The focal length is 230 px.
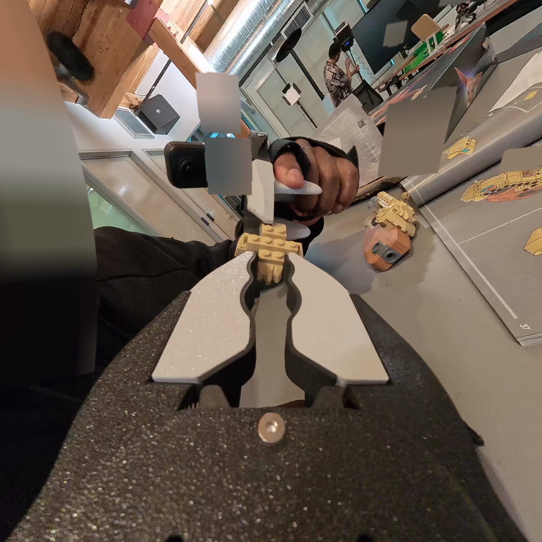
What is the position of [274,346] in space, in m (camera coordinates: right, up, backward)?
(0.004, -0.091, -0.275)

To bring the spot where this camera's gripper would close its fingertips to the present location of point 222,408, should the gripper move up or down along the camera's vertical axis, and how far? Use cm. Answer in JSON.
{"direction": "down", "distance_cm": 4.2}

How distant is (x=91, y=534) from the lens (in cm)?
3.6

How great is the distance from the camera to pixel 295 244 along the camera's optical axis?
0.470 feet

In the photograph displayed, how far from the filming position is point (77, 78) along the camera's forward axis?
259.0 centimetres

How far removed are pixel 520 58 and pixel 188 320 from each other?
642 millimetres

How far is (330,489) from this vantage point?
41 mm

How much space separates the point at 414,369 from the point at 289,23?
21.420ft

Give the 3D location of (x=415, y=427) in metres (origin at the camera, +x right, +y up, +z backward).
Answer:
(0.034, -0.037, -0.054)

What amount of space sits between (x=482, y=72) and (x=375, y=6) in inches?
215.86

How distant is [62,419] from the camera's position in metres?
0.183

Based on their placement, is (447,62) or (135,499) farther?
(447,62)

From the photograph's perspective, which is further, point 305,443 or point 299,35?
point 299,35

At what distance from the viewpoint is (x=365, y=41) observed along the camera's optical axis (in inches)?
160.02

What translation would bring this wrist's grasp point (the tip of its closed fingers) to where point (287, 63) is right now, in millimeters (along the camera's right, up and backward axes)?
(359, 4488, -4795)

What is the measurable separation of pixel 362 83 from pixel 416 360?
4346mm

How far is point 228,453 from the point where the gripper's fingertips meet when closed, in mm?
109

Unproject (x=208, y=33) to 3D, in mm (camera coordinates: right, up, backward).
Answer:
(-1113, 4209, -4029)

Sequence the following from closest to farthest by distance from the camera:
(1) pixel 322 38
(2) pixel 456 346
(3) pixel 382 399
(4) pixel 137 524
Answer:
(4) pixel 137 524 < (3) pixel 382 399 < (2) pixel 456 346 < (1) pixel 322 38

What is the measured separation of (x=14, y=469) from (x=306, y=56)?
21.797 ft

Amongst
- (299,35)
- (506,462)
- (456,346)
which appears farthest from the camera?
(299,35)

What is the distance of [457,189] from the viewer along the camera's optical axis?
0.776ft

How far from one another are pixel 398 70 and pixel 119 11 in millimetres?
3448

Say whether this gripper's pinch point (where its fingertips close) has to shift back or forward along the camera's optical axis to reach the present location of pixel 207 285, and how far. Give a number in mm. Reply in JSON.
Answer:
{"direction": "back", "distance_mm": 46}

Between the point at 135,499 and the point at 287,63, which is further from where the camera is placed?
the point at 287,63

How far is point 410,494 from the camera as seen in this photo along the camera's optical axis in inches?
1.62

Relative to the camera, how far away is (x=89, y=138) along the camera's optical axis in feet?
8.685
